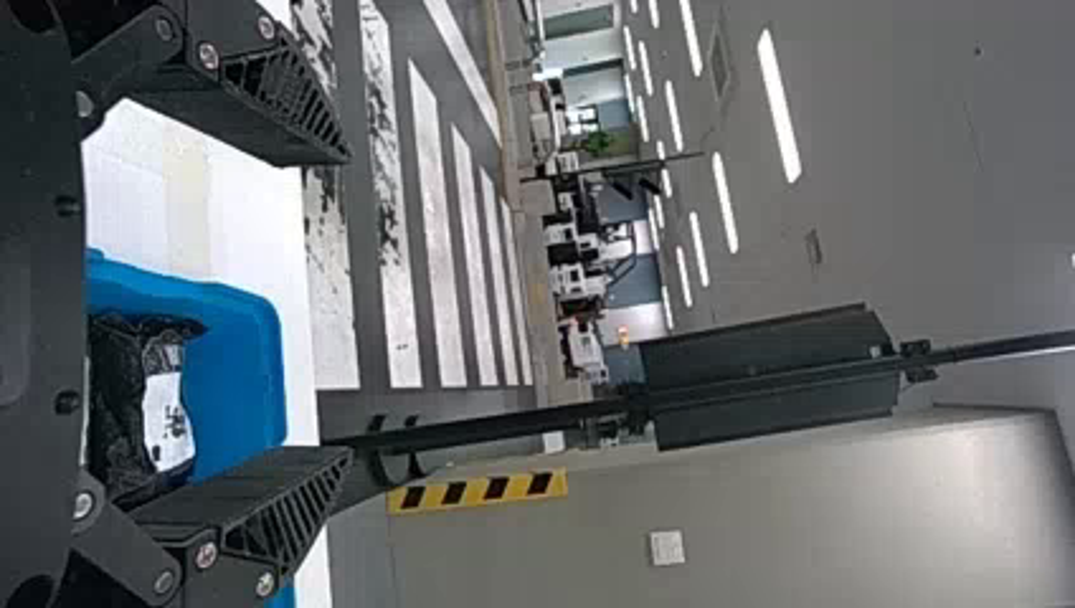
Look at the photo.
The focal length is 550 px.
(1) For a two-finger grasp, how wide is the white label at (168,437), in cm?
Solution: 2.7
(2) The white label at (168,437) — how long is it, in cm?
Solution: 6.4
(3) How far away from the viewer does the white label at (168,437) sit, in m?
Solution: 0.371
